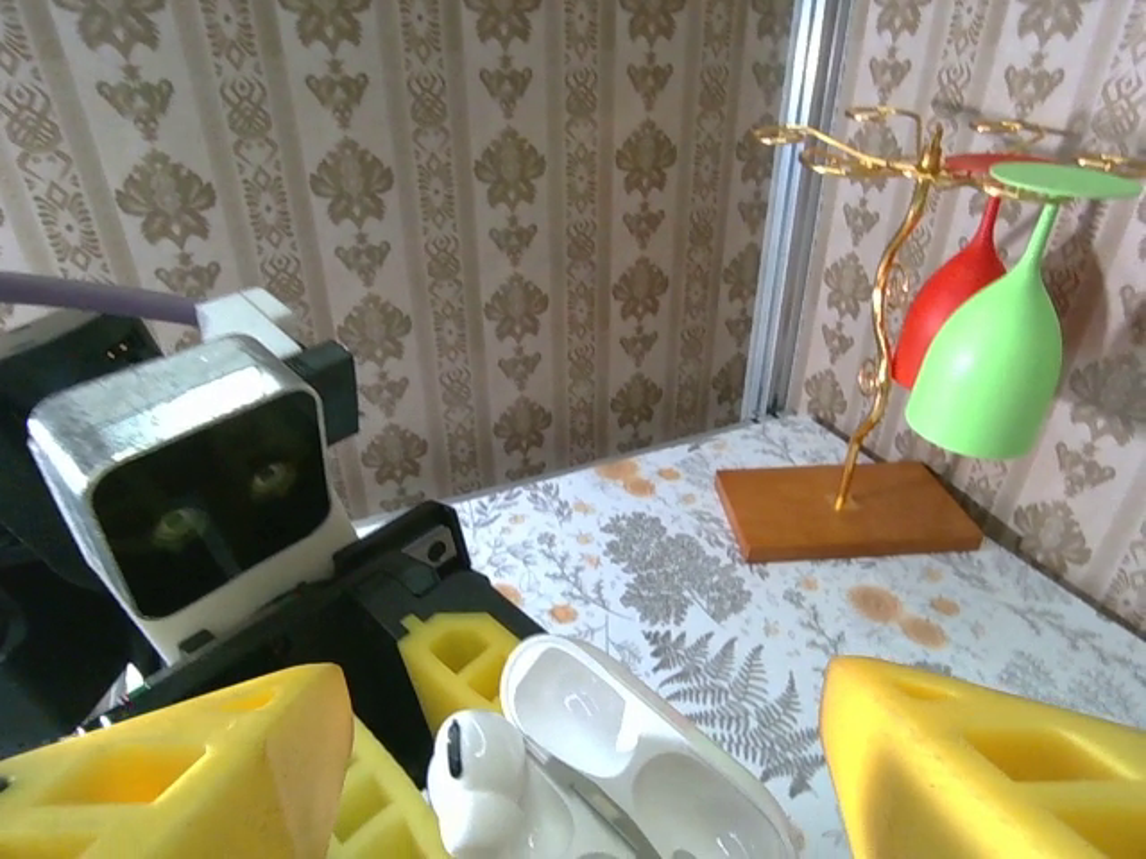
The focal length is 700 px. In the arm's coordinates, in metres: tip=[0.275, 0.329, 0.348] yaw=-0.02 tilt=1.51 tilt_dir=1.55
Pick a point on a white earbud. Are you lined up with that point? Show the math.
White earbud: at (475, 779)
Spot straight below the gripper: below the picture
Offset right in the picture ≈ -0.018 m
Offset up in the picture ≈ 0.011 m
Picture right, in the arm's axes = (cos(yaw), sin(yaw)) = (cos(-0.02), sin(-0.02)) = (1.000, -0.020)
Picture up, in the arm's axes = (-sin(yaw), cos(yaw)) = (0.020, 1.000)
Move = offset right × picture right + offset up × picture up = -0.018 × (1.000, -0.020) + 0.011 × (0.020, 1.000) = (-0.018, 0.011) m
Target = tip + move = (0.275, 0.329) + (-0.018, 0.011) = (0.257, 0.340) m
Distance to move = √((-0.018)² + 0.011²) = 0.021 m
Lined up (within 0.02 m)? 0.021 ≥ 0.02, so no
